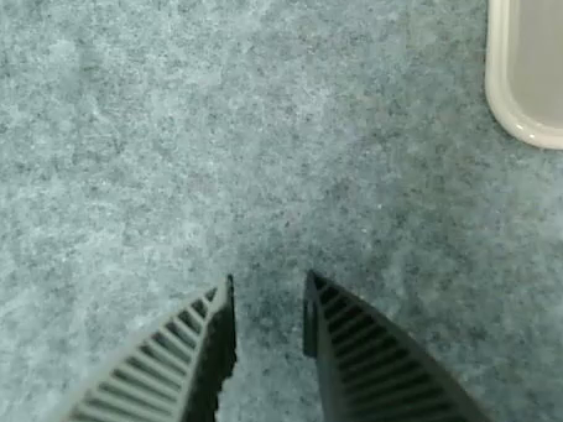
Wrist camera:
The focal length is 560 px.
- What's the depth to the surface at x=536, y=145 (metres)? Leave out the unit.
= 0.162
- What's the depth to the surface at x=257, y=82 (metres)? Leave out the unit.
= 0.169
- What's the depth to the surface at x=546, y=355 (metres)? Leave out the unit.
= 0.150
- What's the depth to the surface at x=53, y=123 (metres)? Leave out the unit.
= 0.168
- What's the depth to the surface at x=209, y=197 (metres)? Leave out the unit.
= 0.162
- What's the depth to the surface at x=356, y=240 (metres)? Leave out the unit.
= 0.158
